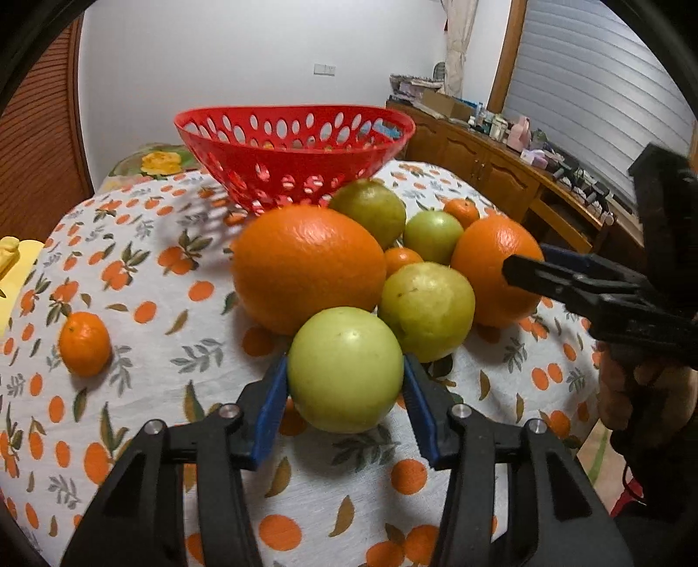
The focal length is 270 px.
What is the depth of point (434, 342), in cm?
13.3
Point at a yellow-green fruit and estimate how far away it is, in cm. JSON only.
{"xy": [426, 310], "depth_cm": 13.2}
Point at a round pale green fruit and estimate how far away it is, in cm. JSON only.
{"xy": [345, 369], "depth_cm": 9.1}
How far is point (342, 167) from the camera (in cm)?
18.4
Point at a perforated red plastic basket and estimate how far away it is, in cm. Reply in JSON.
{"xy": [292, 153], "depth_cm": 16.0}
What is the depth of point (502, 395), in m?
0.155
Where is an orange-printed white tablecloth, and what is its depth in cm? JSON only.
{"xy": [144, 279], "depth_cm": 17.6}
